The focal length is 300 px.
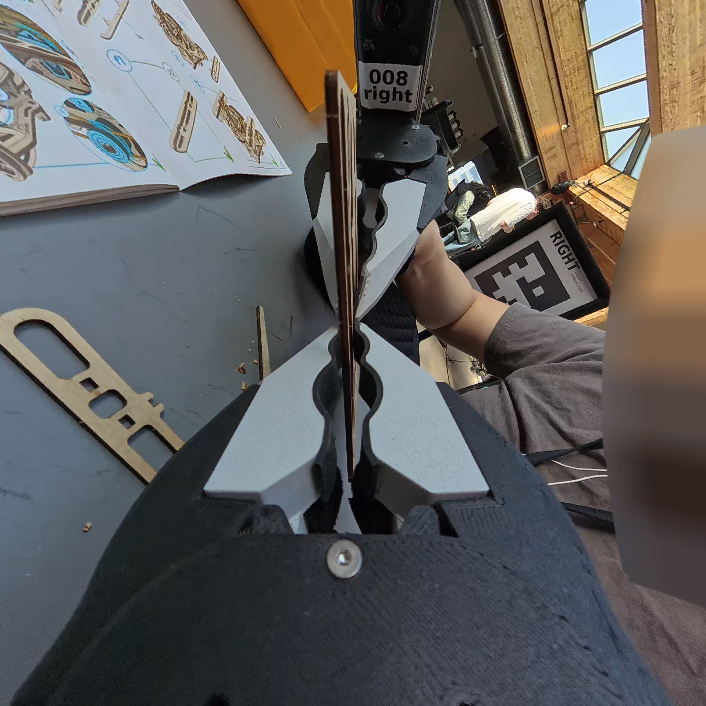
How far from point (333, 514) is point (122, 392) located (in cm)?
12.1

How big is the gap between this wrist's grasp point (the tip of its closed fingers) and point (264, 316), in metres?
0.059

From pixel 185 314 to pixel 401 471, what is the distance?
0.392 feet

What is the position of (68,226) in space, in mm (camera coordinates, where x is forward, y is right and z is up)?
(109, -105, 47)

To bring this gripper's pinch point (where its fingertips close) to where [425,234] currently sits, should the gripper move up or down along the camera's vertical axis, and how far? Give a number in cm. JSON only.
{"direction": "up", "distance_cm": 10.0}

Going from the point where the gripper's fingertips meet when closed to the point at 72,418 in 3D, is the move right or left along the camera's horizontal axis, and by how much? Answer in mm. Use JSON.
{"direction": "left", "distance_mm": 86}

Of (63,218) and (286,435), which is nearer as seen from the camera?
(286,435)

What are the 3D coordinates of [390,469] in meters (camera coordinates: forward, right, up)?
(0.069, 0.009, -0.027)

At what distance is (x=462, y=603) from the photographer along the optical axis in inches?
1.77

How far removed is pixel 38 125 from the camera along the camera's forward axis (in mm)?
106

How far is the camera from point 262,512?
0.061 metres

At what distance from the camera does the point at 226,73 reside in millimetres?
240

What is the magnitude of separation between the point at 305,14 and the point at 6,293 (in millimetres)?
415

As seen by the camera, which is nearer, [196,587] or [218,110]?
[196,587]

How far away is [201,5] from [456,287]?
38.8 centimetres

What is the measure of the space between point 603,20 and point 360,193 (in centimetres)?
737.8

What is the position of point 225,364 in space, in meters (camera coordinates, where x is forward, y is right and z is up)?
(0.143, -0.062, -0.005)

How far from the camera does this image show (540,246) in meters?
0.659

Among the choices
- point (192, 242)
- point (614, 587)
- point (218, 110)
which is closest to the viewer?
point (192, 242)

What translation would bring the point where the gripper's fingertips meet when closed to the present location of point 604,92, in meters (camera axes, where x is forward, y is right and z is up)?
(4.734, 4.147, 4.278)

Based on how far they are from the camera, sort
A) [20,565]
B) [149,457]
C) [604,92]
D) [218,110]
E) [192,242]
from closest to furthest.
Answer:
[20,565] < [149,457] < [192,242] < [218,110] < [604,92]

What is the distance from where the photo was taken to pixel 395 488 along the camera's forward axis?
0.224 feet

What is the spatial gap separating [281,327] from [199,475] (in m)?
0.127

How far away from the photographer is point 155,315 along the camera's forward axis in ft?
0.406

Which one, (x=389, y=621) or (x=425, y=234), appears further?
(x=425, y=234)

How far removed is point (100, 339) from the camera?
0.105m

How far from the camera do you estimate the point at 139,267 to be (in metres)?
0.125
